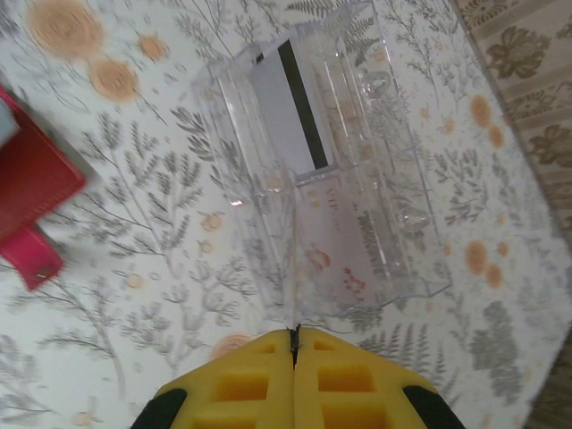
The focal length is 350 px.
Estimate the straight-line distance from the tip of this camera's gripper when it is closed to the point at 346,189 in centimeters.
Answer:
15.0

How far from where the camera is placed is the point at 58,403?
213 mm

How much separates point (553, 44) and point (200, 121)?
1.394ft

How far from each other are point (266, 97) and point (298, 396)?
0.750 ft

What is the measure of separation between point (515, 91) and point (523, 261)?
0.228 m

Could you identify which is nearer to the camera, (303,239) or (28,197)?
(28,197)

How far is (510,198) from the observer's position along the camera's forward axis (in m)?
0.450

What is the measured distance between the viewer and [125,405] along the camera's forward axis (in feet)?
0.755

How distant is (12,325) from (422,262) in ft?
1.136

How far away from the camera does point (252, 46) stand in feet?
0.916

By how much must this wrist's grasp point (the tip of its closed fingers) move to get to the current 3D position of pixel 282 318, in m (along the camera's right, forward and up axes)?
(-0.006, 0.195, -0.050)

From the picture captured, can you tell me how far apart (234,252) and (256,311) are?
2.00 inches

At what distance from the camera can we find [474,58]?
431 millimetres

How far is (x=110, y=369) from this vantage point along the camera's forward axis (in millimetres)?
228

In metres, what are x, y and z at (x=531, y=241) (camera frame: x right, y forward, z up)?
(0.328, 0.467, -0.037)

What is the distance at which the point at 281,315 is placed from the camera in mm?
288

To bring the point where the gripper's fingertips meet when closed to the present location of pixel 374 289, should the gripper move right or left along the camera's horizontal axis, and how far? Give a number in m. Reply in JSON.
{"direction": "right", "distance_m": 0.057}

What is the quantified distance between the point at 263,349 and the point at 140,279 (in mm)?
187

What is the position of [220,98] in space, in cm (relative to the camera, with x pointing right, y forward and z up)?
(-5.4, 27.4, 9.1)

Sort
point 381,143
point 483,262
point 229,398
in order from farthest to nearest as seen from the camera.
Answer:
point 483,262 > point 381,143 > point 229,398

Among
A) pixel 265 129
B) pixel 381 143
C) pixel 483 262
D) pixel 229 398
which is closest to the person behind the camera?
pixel 229 398

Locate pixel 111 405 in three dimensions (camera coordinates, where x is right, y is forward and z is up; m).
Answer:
(-0.116, 0.226, -0.125)

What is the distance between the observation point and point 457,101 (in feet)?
1.349

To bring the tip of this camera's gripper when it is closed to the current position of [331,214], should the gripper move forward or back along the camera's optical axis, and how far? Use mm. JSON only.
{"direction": "forward", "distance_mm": 152}

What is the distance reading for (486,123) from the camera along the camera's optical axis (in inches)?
17.15

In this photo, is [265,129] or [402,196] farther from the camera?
[402,196]

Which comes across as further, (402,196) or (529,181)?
(529,181)
